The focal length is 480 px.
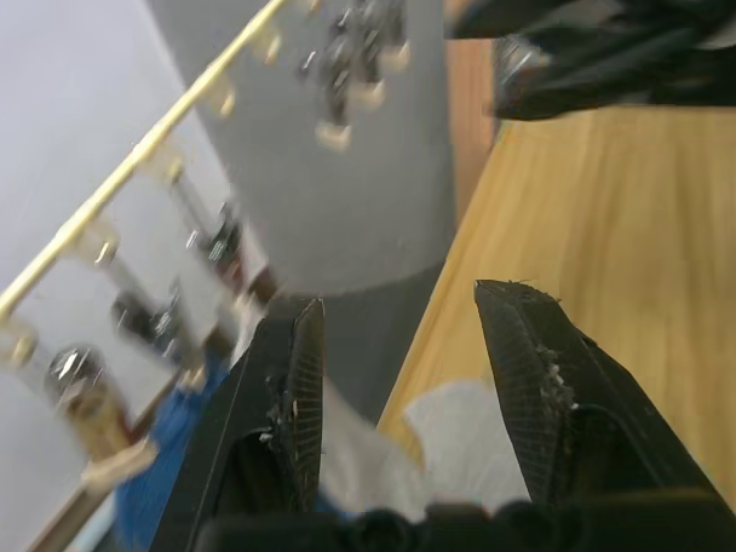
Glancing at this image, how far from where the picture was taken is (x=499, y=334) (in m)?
0.09

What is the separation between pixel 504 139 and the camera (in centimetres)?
55.9

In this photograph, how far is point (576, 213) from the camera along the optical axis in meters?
0.45

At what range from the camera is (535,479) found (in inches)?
2.87

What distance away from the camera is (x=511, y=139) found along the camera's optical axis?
0.56 meters

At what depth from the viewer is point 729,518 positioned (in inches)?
2.08

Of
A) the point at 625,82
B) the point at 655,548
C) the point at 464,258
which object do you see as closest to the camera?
the point at 655,548

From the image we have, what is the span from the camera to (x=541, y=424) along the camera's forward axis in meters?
0.07

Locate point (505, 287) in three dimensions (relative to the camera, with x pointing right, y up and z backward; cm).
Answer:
(2.8, -0.2, -9.5)

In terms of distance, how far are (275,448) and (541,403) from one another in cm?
3.9

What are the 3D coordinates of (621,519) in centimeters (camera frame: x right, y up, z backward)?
(2.9, -2.7, -5.2)

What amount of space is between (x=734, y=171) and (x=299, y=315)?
53.9 cm

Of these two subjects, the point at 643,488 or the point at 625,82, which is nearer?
the point at 643,488

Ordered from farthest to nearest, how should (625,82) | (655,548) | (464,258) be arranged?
1. (464,258)
2. (625,82)
3. (655,548)

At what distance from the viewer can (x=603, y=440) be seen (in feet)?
0.21

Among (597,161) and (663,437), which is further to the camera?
(597,161)

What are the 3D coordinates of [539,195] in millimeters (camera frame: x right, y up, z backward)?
(176, 83, -482)

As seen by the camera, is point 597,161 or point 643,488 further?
point 597,161

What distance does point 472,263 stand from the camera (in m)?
0.43

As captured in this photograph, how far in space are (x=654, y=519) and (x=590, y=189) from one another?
47.8 centimetres
